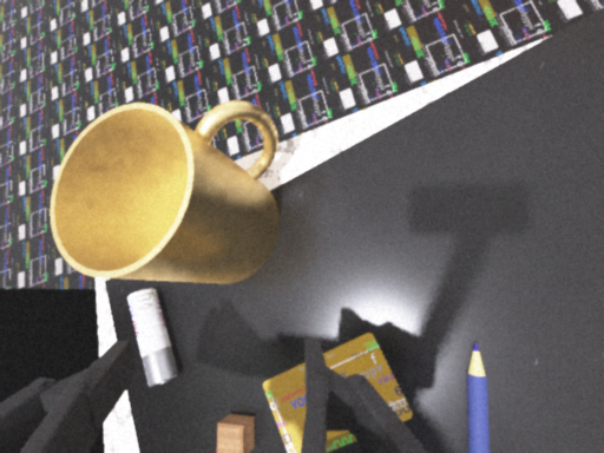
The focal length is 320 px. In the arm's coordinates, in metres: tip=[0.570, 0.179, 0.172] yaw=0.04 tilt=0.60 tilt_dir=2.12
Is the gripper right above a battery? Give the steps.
Battery: pixel (152, 336)
Going straight down, the gripper lands at: (278, 336)
Offset right in the picture ~ -0.094 m
Offset up in the picture ~ 0.000 m
Picture right, in the arm's axes = (cos(yaw), sin(yaw)) = (cos(0.04), sin(0.04)) = (0.999, 0.040)
Picture up, in the arm's axes = (-sin(yaw), cos(yaw)) = (-0.040, 0.999)
Move = offset right * picture right + offset up * picture up = -0.094 * (0.999, 0.040) + 0.000 * (-0.040, 0.999) = (-0.094, -0.004) m
New position = tip + move = (0.570, 0.179) + (-0.094, -0.004) = (0.476, 0.175) m
Length of the move = sqrt((-0.094)**2 + (-0.004)**2) = 0.094 m
Lined up (within 0.02 m)? 0.094 >= 0.02, so no
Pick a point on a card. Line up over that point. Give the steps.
Card: pixel (346, 362)
Going straight down, the gripper lands at: (278, 336)
Offset right in the picture ~ 0.048 m
Offset up in the picture ~ -0.015 m
Picture right, in the arm's axes = (cos(yaw), sin(yaw)) = (cos(0.04), sin(0.04)) = (0.999, 0.040)
Picture up, in the arm's axes = (-sin(yaw), cos(yaw)) = (-0.040, 0.999)
Move = offset right * picture right + offset up * picture up = 0.048 * (0.999, 0.040) + (-0.015) * (-0.040, 0.999) = (0.049, -0.013) m
New position = tip + move = (0.570, 0.179) + (0.049, -0.013) = (0.619, 0.166) m
Length of the move = sqrt(0.049**2 + (-0.013)**2) = 0.051 m
Lined up before the move (within 0.02 m)? 0.051 >= 0.02, so no
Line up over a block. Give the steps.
Block: pixel (236, 434)
Going straight down, the gripper lands at: (278, 336)
Offset right in the picture ~ -0.021 m
Offset up in the picture ~ -0.058 m
Picture right, in the arm's axes = (cos(yaw), sin(yaw)) = (cos(0.04), sin(0.04)) = (0.999, 0.040)
Picture up, in the arm's axes = (-sin(yaw), cos(yaw)) = (-0.040, 0.999)
Move = offset right * picture right + offset up * picture up = -0.021 * (0.999, 0.040) + (-0.058) * (-0.040, 0.999) = (-0.019, -0.059) m
New position = tip + move = (0.570, 0.179) + (-0.019, -0.059) = (0.551, 0.120) m
Length of the move = sqrt((-0.019)**2 + (-0.059)**2) = 0.062 m
Lined up before the move (within 0.02 m)? 0.062 >= 0.02, so no
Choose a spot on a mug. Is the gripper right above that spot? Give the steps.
Mug: pixel (144, 192)
Going straight down, the gripper lands at: (278, 336)
Offset right in the picture ~ -0.083 m
Offset up in the picture ~ 0.101 m
Picture right, in the arm's axes = (cos(yaw), sin(yaw)) = (cos(0.04), sin(0.04)) = (0.999, 0.040)
Picture up, in the arm's axes = (-sin(yaw), cos(yaw)) = (-0.040, 0.999)
Move = offset right * picture right + offset up * picture up = -0.083 * (0.999, 0.040) + 0.101 * (-0.040, 0.999) = (-0.087, 0.098) m
New position = tip + move = (0.570, 0.179) + (-0.087, 0.098) = (0.483, 0.277) m
Length of the move = sqrt((-0.087)**2 + 0.098**2) = 0.131 m
Lined up (within 0.02 m)? 0.131 >= 0.02, so no
